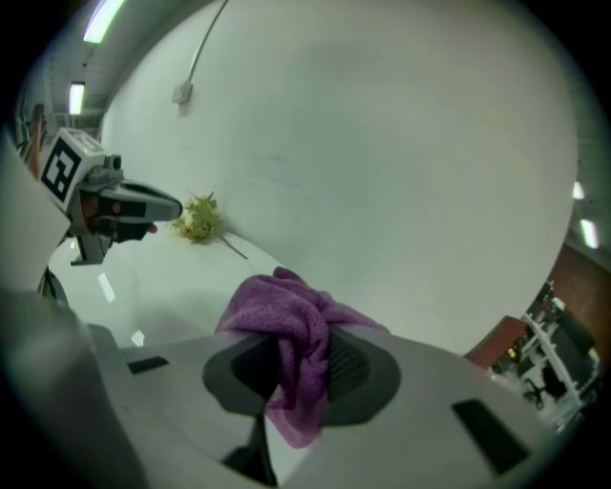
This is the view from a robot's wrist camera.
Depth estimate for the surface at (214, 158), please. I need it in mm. ~405 millimeters
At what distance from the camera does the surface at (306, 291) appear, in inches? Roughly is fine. ~4 inches
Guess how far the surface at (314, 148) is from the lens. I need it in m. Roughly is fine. ~0.33 meters
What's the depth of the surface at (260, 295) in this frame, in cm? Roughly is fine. ~10 centimeters
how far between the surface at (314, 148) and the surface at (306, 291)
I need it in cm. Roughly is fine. ~37 centimeters
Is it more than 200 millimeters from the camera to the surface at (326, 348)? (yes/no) No
